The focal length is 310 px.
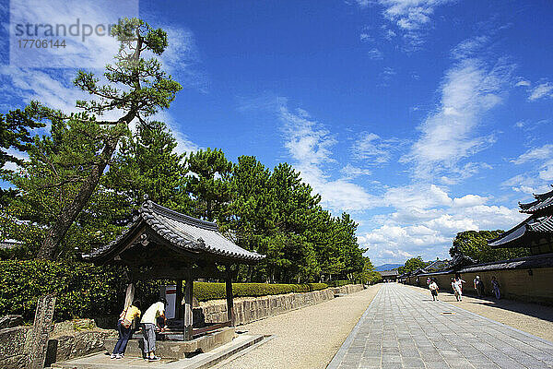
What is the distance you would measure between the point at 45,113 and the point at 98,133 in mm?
2015

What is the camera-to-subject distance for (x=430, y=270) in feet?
195

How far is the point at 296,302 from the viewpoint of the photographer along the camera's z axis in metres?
22.7

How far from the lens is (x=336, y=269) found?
36281 millimetres

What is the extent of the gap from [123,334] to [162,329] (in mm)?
968

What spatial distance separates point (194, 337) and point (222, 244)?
317 cm

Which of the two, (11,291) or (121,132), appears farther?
(121,132)

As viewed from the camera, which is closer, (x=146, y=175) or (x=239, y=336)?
(x=239, y=336)

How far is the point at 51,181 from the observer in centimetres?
1130

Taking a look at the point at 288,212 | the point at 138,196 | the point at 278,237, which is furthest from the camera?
the point at 288,212

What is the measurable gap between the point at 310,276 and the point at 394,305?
11.1m

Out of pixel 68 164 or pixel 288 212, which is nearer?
pixel 68 164

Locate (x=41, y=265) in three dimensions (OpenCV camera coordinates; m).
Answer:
(-5.81, 2.00, 7.73)

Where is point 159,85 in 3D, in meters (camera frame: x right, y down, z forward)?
(-4.37, -3.71, 11.69)

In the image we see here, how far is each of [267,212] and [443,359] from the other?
17040 mm

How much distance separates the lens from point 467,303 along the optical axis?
67.3 feet

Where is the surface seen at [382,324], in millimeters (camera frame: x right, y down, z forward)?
(4472, 5918, 13227)

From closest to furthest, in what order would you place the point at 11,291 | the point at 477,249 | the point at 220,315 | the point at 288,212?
1. the point at 11,291
2. the point at 220,315
3. the point at 288,212
4. the point at 477,249

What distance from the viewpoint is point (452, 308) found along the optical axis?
17.9 m

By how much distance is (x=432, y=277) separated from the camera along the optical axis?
161 ft

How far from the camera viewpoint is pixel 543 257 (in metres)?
18.5

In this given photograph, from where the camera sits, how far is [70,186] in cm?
1327

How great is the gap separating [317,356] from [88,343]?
6.06 m
